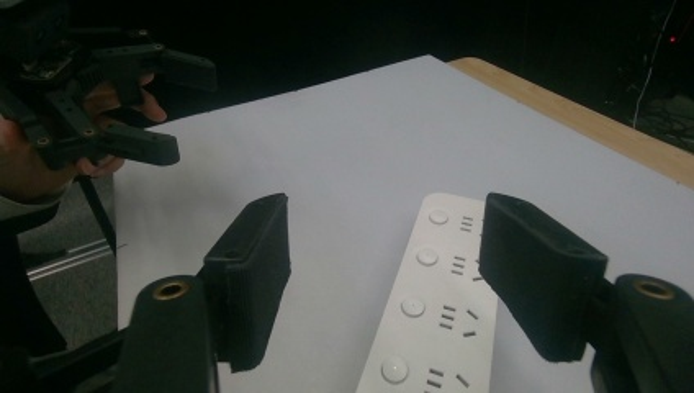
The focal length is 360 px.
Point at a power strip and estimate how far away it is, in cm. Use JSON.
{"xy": [429, 356], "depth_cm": 20.6}
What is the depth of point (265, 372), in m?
0.232
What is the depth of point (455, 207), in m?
0.297
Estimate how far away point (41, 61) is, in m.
0.233
